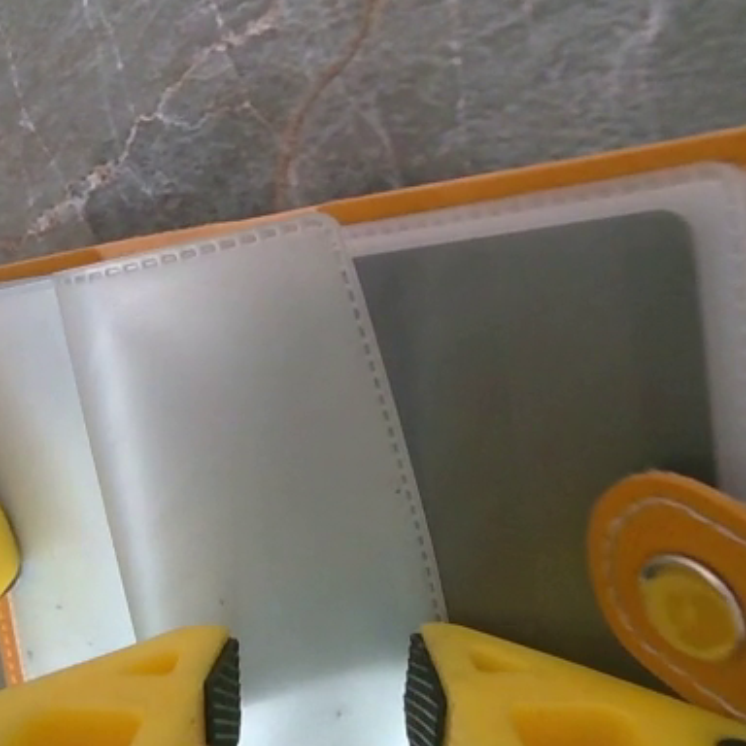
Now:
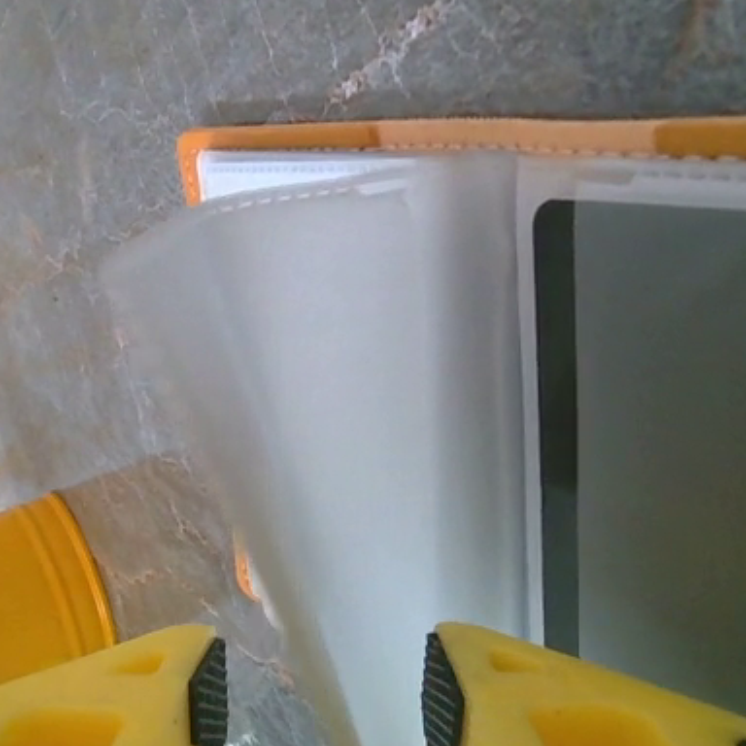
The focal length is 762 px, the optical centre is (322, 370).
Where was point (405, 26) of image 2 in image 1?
[85, 178]
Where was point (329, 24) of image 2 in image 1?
[25, 170]
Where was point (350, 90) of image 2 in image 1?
[44, 224]
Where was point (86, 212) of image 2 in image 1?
out of view
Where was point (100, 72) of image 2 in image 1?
out of view
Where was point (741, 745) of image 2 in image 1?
on the gripper
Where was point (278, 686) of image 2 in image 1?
out of view
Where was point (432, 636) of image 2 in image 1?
on the gripper
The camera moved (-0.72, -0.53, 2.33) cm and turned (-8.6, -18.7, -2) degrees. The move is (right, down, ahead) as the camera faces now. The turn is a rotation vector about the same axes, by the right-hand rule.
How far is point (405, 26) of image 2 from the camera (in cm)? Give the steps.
Match in image 1: (85, 178)
Lens distortion: small
Corrected for the turn = (85, 178) rotated by (8.6, 18.7, 2) degrees = (345, 58)
Shift in x = 345 - 405 = -60 px
Pixels from centre = 345 - 322 = 23 px
Depth = (focal length × move right - pixels from centre × move ahead) / shift = (762 × (-0.72) - 23 × 2.33) / (-60) = (-548.64 - 53.59) / (-60) = -602.23 / (-60) = 10.0 cm
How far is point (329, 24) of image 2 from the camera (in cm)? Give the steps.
Match in image 1: (25, 170)
Lens distortion: small
Corrected for the turn = (25, 170) rotated by (8.6, 18.7, 2) degrees = (289, 54)
Shift in x = 289 - 329 = -40 px
Pixels from centre = 289 - 322 = -33 px
Depth = (focal length × move right - pixels from centre × move ahead) / shift = (762 × (-0.72) - (-33) × 2.33) / (-40) = (-548.64 - (-76.89)) / (-40) = -471.75 / (-40) = 11.8 cm
